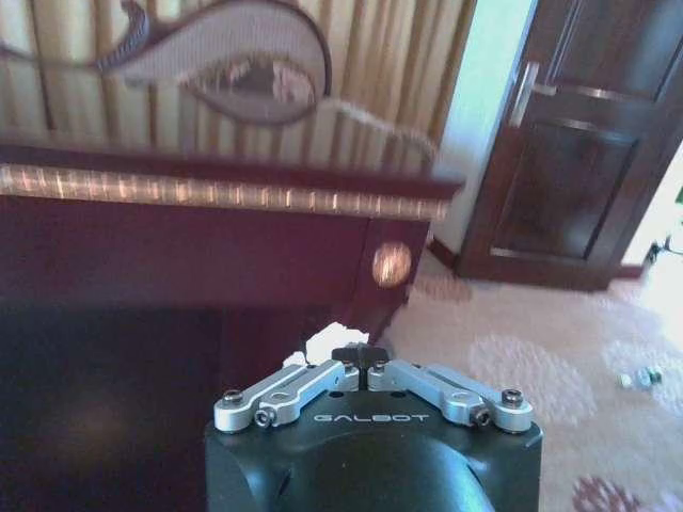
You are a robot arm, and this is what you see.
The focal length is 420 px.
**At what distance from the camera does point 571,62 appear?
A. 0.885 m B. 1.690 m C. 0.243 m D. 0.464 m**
B

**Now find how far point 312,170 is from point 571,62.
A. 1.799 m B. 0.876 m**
A

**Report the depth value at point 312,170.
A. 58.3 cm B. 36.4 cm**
B

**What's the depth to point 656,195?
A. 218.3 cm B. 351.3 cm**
A

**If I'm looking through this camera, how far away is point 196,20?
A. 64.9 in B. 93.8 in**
A

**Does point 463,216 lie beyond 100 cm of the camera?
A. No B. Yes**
B

